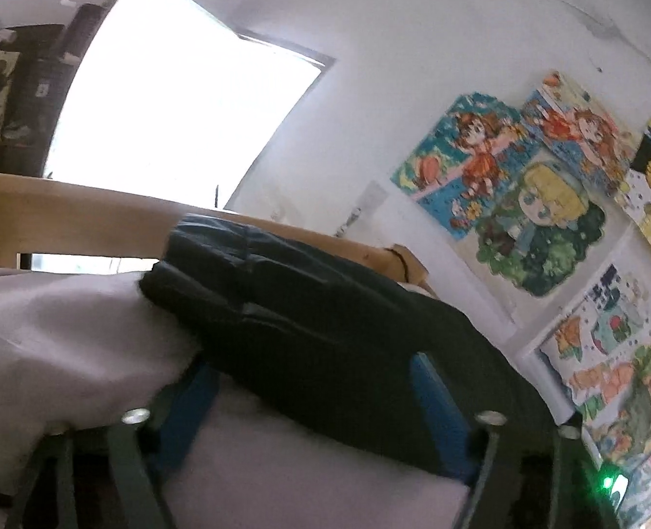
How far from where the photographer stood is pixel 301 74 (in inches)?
35.78

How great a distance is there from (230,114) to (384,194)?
2.575 feet

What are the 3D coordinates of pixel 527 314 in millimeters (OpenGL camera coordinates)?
(472, -111, -575)

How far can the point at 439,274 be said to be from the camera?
2.292 ft

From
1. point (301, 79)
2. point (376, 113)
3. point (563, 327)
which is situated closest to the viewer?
point (563, 327)

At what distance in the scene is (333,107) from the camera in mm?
854

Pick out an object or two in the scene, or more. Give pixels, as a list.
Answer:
- pale lilac sheet (43, 336)
- wooden headboard (19, 209)

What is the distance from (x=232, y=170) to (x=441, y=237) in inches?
32.41

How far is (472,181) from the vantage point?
644 millimetres

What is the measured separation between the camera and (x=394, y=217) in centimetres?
76.0

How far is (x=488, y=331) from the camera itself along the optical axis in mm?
628

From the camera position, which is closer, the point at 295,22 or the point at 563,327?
the point at 563,327

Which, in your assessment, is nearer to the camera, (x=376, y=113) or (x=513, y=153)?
(x=513, y=153)

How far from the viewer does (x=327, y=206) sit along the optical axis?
874 millimetres

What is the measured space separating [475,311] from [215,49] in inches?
56.67

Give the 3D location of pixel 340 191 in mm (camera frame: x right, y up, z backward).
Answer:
(43, 211, -847)

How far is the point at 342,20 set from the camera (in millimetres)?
827

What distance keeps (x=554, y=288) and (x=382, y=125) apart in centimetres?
61.5
